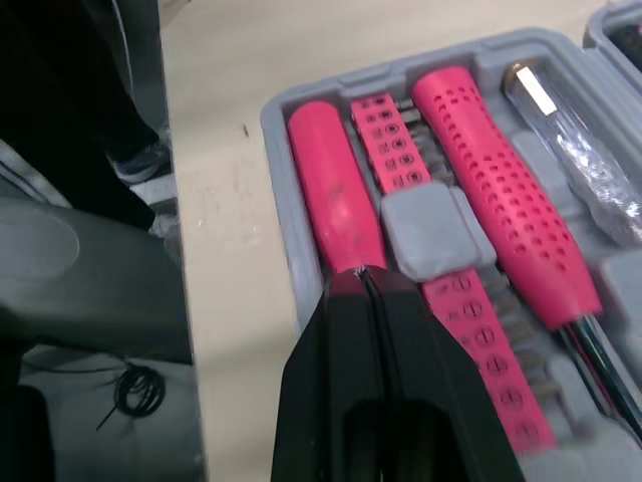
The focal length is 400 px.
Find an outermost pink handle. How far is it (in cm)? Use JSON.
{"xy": [336, 206], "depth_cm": 12.9}
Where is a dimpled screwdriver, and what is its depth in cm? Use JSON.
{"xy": [502, 192], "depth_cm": 12.1}
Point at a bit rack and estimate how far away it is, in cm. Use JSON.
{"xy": [401, 151], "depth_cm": 14.0}
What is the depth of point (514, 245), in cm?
11.4
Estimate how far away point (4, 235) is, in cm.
23.4
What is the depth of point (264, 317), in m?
0.13
